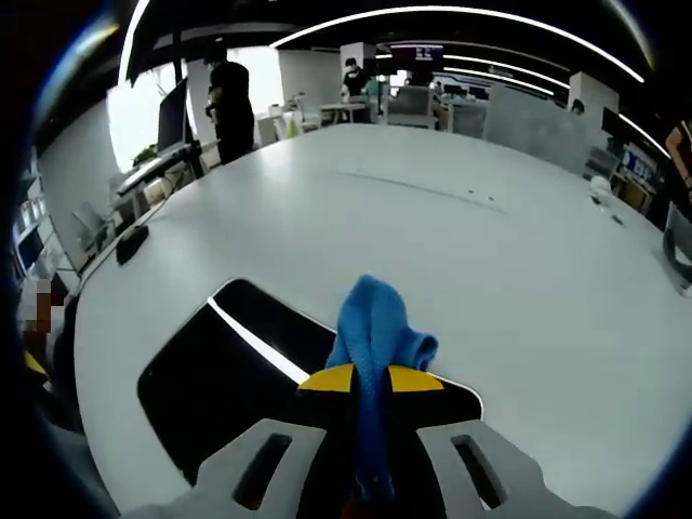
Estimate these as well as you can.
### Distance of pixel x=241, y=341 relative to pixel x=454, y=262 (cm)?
19.0 cm

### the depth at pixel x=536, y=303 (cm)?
15.5 cm

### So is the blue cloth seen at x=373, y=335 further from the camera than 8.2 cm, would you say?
Yep

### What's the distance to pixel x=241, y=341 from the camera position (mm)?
144 mm

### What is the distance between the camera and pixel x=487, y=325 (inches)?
5.8 in

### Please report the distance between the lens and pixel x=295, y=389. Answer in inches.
4.7 in

